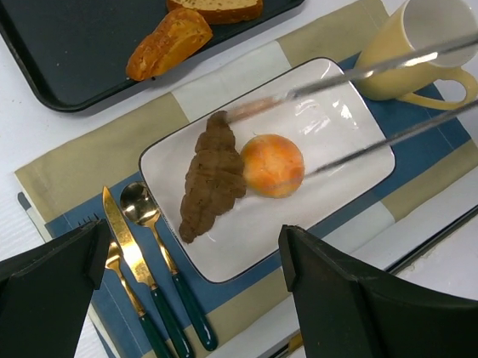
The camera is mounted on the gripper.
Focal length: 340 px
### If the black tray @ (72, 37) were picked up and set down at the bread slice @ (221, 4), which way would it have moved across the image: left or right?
right

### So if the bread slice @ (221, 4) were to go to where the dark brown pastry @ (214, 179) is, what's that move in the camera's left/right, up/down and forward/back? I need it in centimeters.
1.0 to the left / 19.9 down / 8.4 back

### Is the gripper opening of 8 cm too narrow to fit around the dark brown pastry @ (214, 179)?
no

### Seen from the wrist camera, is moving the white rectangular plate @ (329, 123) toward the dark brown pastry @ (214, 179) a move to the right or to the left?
left

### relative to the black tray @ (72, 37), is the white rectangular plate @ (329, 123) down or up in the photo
down

